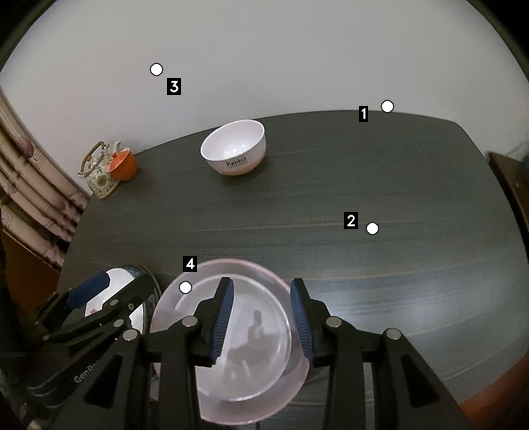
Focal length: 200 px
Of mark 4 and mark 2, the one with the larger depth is mark 2.
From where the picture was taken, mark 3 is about 32.2cm away.
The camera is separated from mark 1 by 35.9cm.
